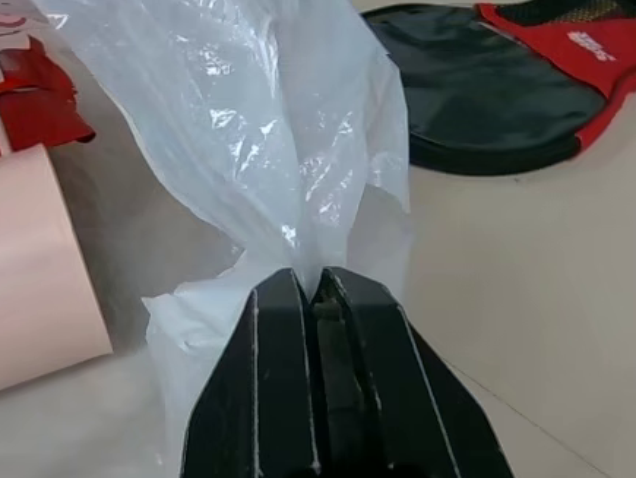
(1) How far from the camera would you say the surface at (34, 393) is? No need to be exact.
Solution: 191 mm
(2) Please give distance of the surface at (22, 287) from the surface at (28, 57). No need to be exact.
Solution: 106 mm
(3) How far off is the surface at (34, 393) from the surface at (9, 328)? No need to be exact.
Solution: 38 mm
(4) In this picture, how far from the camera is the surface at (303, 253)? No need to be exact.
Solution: 103 mm
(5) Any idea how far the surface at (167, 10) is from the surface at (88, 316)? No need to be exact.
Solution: 98 mm
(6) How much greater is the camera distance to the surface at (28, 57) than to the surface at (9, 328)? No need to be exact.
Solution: 53 mm
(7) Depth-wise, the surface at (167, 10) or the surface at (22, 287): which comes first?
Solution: the surface at (167, 10)
